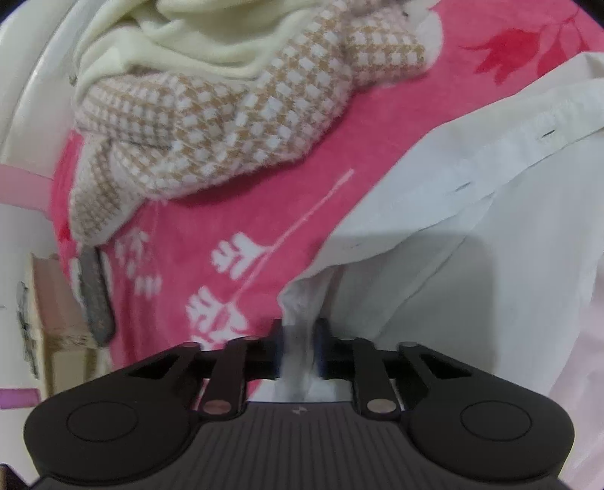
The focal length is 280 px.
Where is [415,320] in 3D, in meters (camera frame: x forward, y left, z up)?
(0.132, -0.058, -0.031)

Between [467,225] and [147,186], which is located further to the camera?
[147,186]

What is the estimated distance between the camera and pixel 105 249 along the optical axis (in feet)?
1.003

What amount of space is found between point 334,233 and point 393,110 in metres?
0.085

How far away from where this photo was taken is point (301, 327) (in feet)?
0.433

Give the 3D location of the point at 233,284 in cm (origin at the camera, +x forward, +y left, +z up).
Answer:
(19.0, 4.6, -1.7)

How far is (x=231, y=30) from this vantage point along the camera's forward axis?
5.29 inches

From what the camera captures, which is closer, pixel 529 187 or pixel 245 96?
pixel 529 187

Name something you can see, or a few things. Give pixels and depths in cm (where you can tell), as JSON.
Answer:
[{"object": "white shirt", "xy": [490, 227], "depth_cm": 10.9}, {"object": "cream garment", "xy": [189, 38], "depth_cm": 13.5}, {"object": "pink blanket", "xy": [264, 196], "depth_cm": 18.4}, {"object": "beige-and-white knit sweater", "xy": [226, 124], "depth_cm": 14.5}, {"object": "cardboard box", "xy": [48, 302]}]

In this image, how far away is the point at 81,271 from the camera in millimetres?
326

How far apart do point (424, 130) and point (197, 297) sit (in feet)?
0.632

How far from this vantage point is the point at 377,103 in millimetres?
150

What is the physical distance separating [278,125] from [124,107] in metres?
0.113

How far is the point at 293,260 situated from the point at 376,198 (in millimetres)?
62

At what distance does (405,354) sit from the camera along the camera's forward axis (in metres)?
0.081

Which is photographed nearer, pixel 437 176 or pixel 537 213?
pixel 537 213

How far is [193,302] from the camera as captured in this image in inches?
8.17

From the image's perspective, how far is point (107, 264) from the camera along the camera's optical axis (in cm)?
30.1
